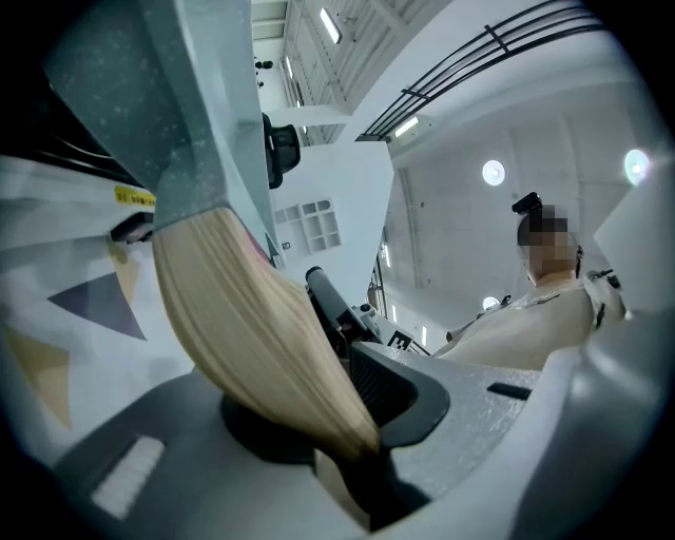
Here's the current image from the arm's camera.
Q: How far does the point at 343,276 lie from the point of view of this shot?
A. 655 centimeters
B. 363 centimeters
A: B
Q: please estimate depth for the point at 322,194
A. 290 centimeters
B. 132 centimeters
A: A
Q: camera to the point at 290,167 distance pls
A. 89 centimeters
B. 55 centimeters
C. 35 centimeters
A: A
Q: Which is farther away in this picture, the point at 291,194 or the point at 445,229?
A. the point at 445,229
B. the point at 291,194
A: A
